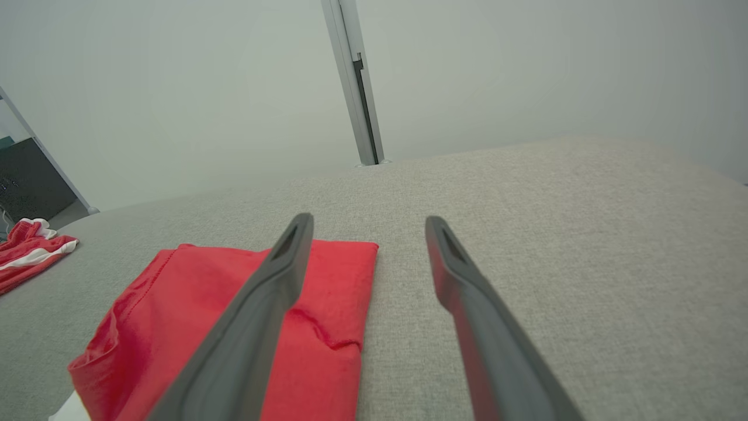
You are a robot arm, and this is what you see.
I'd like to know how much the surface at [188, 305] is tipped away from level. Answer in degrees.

13

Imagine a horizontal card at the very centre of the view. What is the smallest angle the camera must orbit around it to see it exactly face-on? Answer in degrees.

56

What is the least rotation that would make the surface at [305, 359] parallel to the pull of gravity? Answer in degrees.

77

